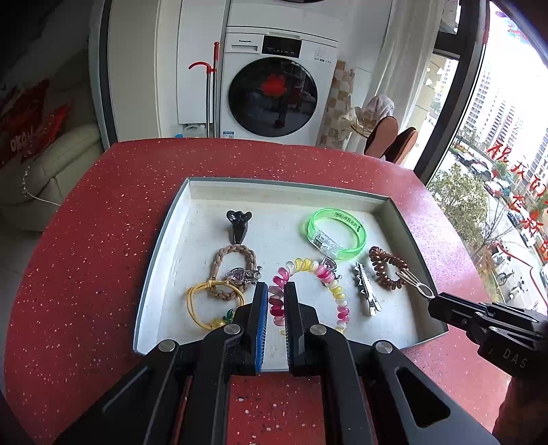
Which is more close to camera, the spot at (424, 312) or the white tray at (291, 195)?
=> the spot at (424, 312)
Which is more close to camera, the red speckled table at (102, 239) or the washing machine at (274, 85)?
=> the red speckled table
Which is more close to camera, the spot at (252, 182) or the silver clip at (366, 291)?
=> the silver clip at (366, 291)
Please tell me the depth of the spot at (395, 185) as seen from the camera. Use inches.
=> about 15.3in
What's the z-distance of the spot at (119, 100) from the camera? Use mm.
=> about 628mm
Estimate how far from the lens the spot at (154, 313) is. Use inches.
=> about 6.0in
